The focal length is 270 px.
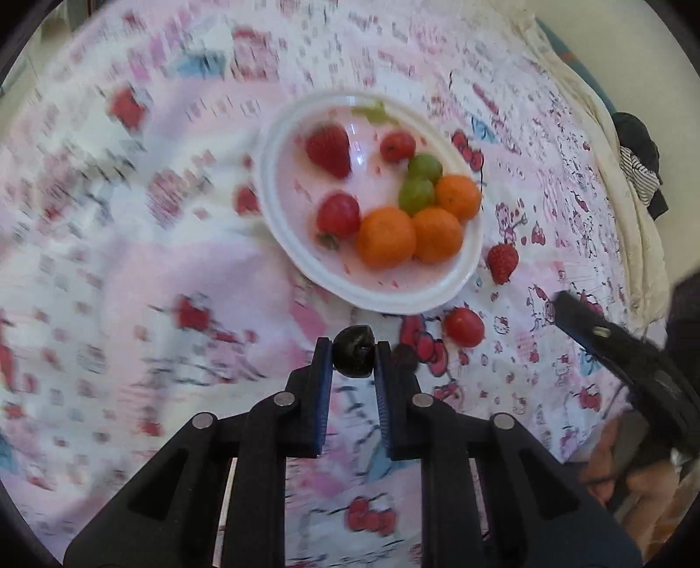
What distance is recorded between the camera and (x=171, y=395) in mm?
119

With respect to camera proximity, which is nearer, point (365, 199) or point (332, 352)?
point (332, 352)

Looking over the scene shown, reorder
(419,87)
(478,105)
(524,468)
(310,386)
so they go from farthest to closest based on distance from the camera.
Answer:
(478,105), (419,87), (310,386), (524,468)

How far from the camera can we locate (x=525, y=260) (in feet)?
0.86

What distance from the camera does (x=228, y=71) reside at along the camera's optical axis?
0.15m

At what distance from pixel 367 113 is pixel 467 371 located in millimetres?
242

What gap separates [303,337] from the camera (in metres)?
0.17

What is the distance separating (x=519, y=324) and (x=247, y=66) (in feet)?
1.14

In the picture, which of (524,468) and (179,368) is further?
(179,368)

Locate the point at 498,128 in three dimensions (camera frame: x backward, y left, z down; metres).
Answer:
(-0.286, -0.200, -0.208)

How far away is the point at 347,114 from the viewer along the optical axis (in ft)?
0.67

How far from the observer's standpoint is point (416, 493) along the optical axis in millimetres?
152

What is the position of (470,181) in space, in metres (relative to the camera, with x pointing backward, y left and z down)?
(-0.203, -0.101, -0.085)

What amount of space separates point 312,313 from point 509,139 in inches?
13.81

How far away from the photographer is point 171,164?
5.77 inches

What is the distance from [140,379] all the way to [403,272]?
0.19 m

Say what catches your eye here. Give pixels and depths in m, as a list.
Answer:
- white plate (280, 219): 0.157 m
- cherry tomato (464, 327): 0.193 m
- dark grape (353, 358): 0.108 m
- loose strawberry (502, 263): 0.220 m
- small red fruit (397, 147): 0.205 m

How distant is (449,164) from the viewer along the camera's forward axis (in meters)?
0.23
